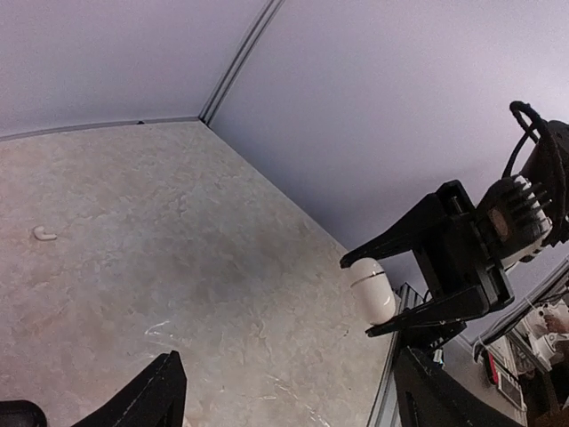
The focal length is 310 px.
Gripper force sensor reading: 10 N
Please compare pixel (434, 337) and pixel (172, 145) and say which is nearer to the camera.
Pixel (434, 337).
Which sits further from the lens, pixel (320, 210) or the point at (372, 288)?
Pixel (320, 210).
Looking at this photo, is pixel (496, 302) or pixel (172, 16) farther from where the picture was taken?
Pixel (172, 16).
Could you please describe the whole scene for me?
A pale, lightly marked tabletop fills much of the view, with plain light-coloured walls behind it. On the right, a black robotic gripper holds a small white object, and a small white curved item lies on the left part of the table. Dark parts are visible along the bottom edge, and some equipment can be seen at the lower right.
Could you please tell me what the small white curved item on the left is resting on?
It is resting on the pale tabletop.
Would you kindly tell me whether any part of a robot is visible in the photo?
Yes, part of a robot is visible.
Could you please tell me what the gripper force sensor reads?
The gripper force sensor reads 10 N.
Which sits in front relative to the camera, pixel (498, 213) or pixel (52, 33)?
Pixel (498, 213).
